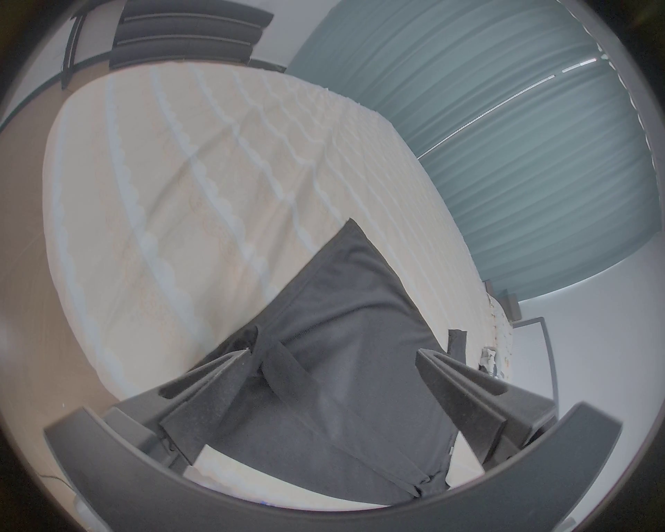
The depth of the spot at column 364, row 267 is 25.6 cm.
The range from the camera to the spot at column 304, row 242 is 21.0 cm.
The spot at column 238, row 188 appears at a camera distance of 17.3 cm.
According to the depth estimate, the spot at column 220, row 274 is 13.8 cm from the camera.
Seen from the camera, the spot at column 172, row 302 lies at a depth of 10.7 cm.
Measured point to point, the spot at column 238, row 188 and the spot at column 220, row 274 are 9.8 cm apart.
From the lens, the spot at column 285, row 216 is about 20.0 cm away.
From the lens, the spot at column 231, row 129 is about 19.0 cm away.
